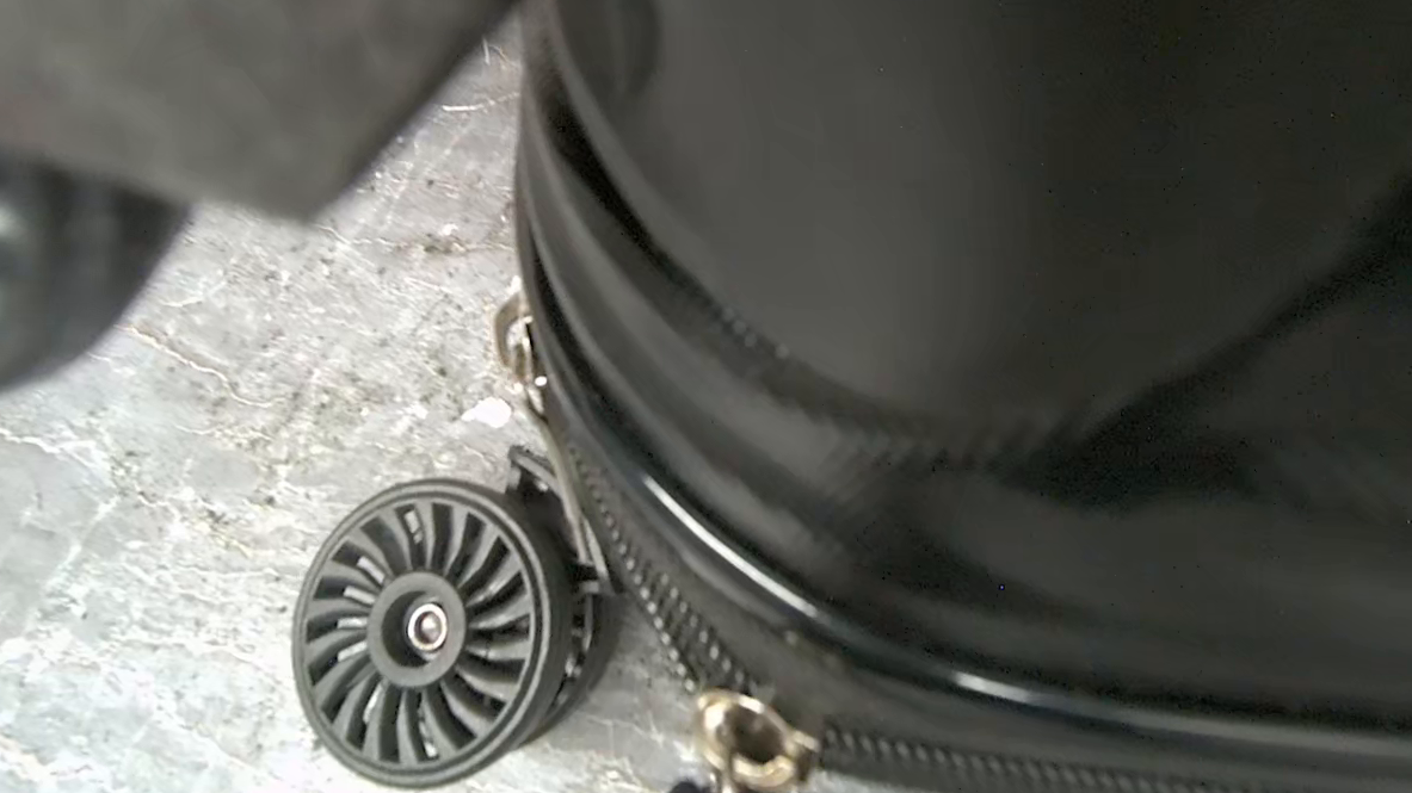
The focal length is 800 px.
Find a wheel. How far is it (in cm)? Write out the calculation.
Position in the image: (438, 602)
Edges: (358, 509), (507, 751)
Size in the image = sqrt((507 - 358)**2 + (751 - 509)**2) = 284 px
Actual size ~ 5.7 cm
Distance from the camera = focal length * actual size / size in the image = 800 * 5.7 / 284 = 16.1 cm
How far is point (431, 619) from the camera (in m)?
0.167
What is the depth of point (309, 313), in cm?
23.2
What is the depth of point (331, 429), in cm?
21.5
